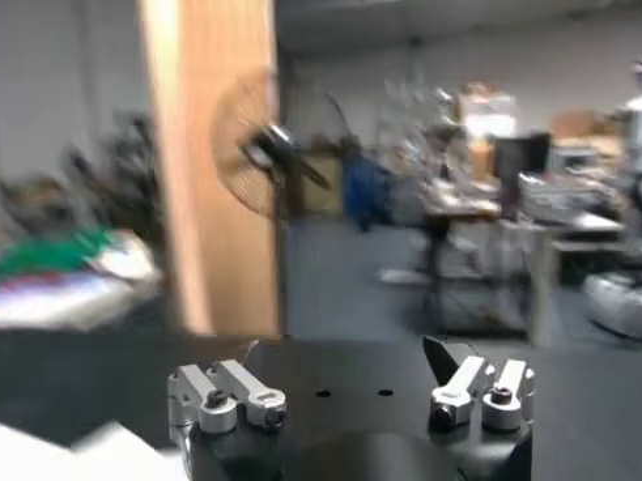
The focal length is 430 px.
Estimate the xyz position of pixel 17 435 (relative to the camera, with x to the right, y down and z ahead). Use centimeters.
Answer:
(-34.6, 22.3, 48.5)

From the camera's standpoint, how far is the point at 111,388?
0.58m

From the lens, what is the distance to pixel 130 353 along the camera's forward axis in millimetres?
695

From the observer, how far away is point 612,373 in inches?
19.21

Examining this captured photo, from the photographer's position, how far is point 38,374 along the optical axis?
2.130ft

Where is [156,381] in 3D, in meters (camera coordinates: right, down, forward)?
(-0.228, 0.194, 0.591)

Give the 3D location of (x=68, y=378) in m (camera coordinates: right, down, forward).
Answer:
(-0.368, 0.201, 0.622)

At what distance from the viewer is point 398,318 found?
2903 millimetres

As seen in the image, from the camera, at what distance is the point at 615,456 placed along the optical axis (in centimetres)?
36.1

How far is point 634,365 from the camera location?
1.647 ft

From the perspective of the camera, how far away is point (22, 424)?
507mm

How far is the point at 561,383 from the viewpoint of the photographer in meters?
0.48
